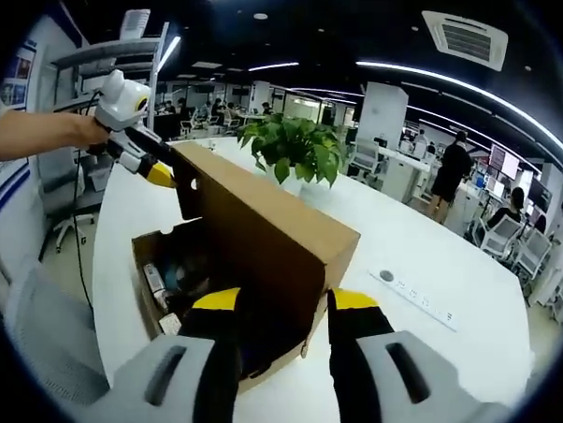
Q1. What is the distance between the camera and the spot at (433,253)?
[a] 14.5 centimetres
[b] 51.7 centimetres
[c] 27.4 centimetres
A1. b

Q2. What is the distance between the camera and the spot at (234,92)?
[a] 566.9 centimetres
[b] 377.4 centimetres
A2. a

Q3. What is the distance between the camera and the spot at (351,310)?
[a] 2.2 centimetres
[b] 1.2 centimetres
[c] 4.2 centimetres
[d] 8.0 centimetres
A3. d

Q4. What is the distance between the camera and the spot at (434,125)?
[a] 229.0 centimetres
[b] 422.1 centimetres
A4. b

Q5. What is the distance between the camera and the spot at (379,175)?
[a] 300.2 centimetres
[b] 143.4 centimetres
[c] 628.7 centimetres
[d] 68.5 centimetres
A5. a

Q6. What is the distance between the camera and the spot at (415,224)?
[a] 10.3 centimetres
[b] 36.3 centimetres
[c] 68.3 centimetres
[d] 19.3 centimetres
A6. c

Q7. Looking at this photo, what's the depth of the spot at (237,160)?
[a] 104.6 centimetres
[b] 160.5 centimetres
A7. a

